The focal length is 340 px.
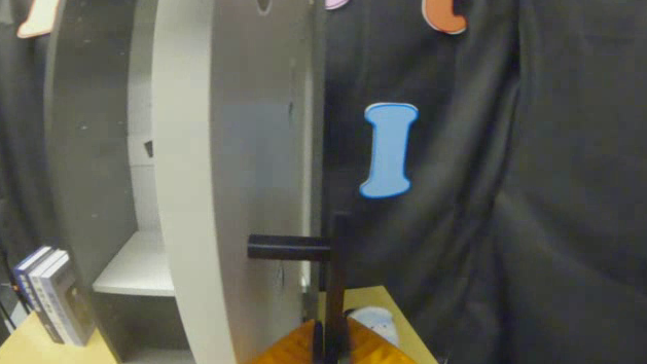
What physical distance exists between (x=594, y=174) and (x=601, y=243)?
19.8cm

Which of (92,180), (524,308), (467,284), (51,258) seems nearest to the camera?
(92,180)

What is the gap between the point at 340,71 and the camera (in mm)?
837

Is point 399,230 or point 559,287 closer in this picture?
point 559,287

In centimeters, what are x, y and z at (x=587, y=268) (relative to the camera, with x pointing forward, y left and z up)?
(64.4, -68.0, -25.0)

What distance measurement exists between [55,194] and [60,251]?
16.41 inches

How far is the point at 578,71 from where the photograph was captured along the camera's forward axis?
2.092 ft

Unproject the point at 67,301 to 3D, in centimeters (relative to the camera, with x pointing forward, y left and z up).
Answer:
(56.8, 60.0, -31.2)

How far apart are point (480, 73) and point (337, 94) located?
436 mm

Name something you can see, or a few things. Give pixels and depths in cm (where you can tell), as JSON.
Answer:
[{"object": "short black standoff", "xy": [285, 248]}, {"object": "small striped box", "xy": [52, 294], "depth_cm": 53.2}, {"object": "pale shelf", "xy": [139, 266], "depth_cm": 50.7}, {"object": "grey cabinet", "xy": [91, 148], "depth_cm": 46.5}]

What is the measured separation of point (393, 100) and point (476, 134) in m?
0.279

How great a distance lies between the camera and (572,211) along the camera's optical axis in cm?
70.7

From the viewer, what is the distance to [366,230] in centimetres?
101.7

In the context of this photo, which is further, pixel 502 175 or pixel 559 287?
pixel 502 175

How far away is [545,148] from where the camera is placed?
794mm

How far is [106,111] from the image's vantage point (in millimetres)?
518

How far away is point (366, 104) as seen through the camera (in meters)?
0.882

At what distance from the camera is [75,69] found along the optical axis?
38.0 centimetres
